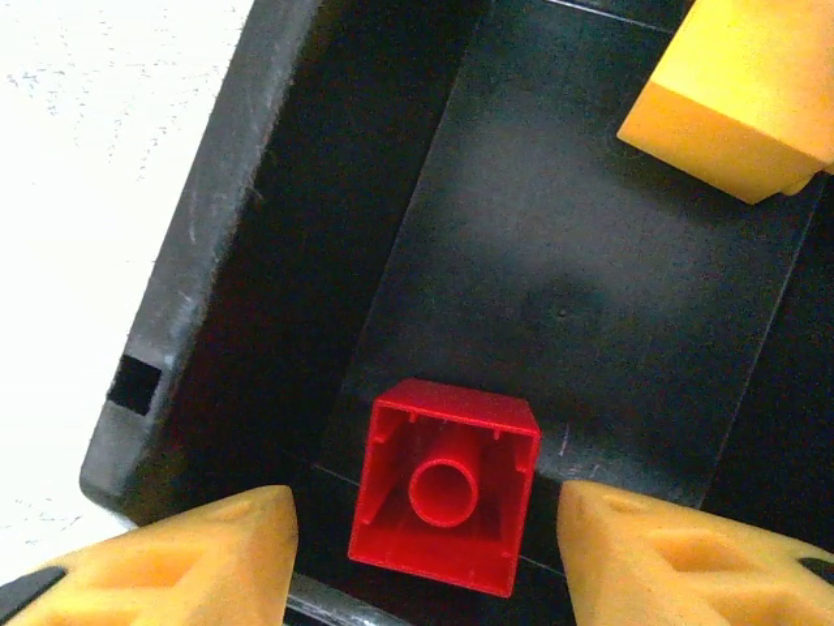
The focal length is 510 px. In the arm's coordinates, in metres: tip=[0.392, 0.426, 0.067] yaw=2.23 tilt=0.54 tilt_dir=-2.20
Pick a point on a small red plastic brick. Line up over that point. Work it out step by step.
Small red plastic brick: at (446, 489)
Going straight down, the gripper lands at: (433, 494)
Gap right in the image ≈ 0.002 m
Gap up in the image ≈ 0.000 m
Image right, in the arm's axes = (cos(yaw), sin(yaw)) = (cos(2.23), sin(2.23)) = (-0.612, 0.790)
Image up, in the arm's axes = (-sin(yaw), cos(yaw)) = (-0.790, -0.612)
Move = gap right × image right + gap up × image up = 0.002 × (-0.612, 0.790) + 0.000 × (-0.790, -0.612) = (-0.001, 0.002) m
Target = tip + move = (0.392, 0.426) + (-0.001, 0.002) = (0.391, 0.428) m
Length of the move = √((-0.001)² + 0.002²) = 0.002 m
Already lined up (within 0.02 m)? 0.002 < 0.02, so yes
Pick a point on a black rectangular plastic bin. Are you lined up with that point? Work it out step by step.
Black rectangular plastic bin: at (223, 235)
Going straight down, the gripper lands at: (433, 494)
Gap right in the image ≈ -0.021 m
Gap up in the image ≈ 0.044 m
Image right, in the arm's axes = (cos(yaw), sin(yaw)) = (cos(2.23), sin(2.23)) = (-0.612, 0.790)
Image up, in the arm's axes = (-sin(yaw), cos(yaw)) = (-0.790, -0.612)
Move = gap right × image right + gap up × image up = -0.021 × (-0.612, 0.790) + 0.044 × (-0.790, -0.612) = (-0.022, -0.044) m
Target = tip + move = (0.392, 0.426) + (-0.022, -0.044) = (0.370, 0.382) m
Length of the move = √((-0.022)² + (-0.044)²) = 0.049 m
Lined up (within 0.02 m)? 0.049 ≥ 0.02, so no
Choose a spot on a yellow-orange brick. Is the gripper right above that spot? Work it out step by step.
Yellow-orange brick: at (730, 106)
Going straight down, the gripper lands at: (433, 494)
Gap right in the image ≈ 0.060 m
Gap up in the image ≈ 0.075 m
Image right, in the arm's axes = (cos(yaw), sin(yaw)) = (cos(2.23), sin(2.23)) = (-0.612, 0.790)
Image up, in the arm's axes = (-sin(yaw), cos(yaw)) = (-0.790, -0.612)
Move = gap right × image right + gap up × image up = 0.060 × (-0.612, 0.790) + 0.075 × (-0.790, -0.612) = (-0.096, 0.002) m
Target = tip + move = (0.392, 0.426) + (-0.096, 0.002) = (0.296, 0.428) m
Length of the move = √((-0.096)² + 0.002²) = 0.096 m
Lined up (within 0.02 m)? 0.096 ≥ 0.02, so no
